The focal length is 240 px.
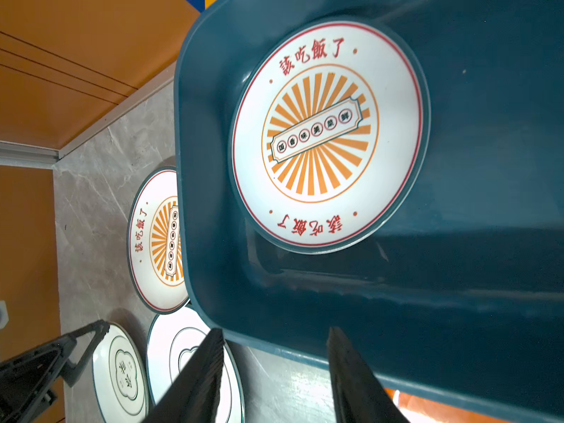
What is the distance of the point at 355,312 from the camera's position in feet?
0.60

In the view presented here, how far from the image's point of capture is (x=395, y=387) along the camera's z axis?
12.2 centimetres

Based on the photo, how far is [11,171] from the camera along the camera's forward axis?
546mm

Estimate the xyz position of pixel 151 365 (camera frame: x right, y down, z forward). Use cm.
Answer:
(-19.0, 20.9, 34.5)

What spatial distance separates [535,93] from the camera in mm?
141

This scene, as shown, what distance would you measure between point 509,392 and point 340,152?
0.15m

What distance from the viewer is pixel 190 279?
204mm

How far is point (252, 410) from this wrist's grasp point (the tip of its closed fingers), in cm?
23.4

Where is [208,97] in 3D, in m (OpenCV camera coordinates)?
(-0.072, -0.105, 0.229)

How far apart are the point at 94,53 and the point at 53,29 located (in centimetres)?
4.8

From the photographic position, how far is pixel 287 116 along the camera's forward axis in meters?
0.22

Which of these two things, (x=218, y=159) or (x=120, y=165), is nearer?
(x=218, y=159)

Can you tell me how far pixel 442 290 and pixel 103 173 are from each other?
0.54m

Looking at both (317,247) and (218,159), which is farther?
(218,159)

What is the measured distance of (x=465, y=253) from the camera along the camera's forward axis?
16.0 centimetres

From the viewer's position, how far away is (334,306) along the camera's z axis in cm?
19.4

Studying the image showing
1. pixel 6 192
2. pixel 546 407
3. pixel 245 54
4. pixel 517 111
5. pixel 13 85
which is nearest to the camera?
pixel 546 407

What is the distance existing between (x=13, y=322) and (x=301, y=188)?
0.73m

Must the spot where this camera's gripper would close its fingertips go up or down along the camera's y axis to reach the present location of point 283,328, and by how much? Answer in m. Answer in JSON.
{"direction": "down", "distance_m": 0.032}

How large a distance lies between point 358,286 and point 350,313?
0.02 metres

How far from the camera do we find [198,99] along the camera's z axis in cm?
22.1

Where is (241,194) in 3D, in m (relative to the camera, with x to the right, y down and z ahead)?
(-0.041, -0.017, 0.237)

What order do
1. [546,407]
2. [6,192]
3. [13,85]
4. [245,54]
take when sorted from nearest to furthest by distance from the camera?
1. [546,407]
2. [245,54]
3. [13,85]
4. [6,192]

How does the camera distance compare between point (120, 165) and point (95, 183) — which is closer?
point (120, 165)

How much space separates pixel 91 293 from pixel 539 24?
0.68 meters

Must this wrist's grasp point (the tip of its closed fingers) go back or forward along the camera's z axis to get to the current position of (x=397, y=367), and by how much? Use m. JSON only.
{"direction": "forward", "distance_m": 0.033}

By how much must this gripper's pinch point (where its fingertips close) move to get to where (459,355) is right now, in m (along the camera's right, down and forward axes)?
(0.098, 0.024, 0.036)
